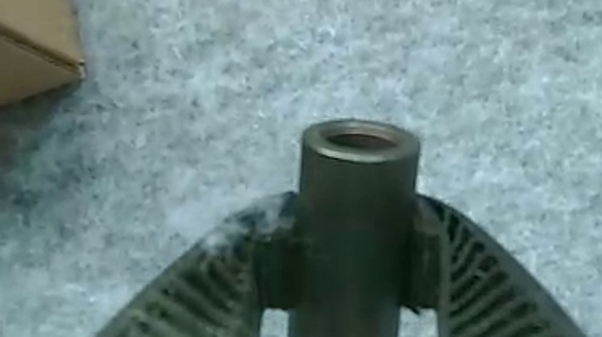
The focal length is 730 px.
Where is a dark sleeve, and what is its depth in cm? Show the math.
Location: (354, 236)
Opposite edges: (297, 236), (414, 252)
Size in the image = sqrt((414 - 297)^2 + (252 - 236)^2) = 118 px
Real size ≈ 1.9 cm
Distance from the camera = focal length * real size / size in the image = 730 * 1.9 / 118 = 11.8 cm
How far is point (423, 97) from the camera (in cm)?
16.6
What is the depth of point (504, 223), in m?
0.157
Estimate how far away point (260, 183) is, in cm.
16.5
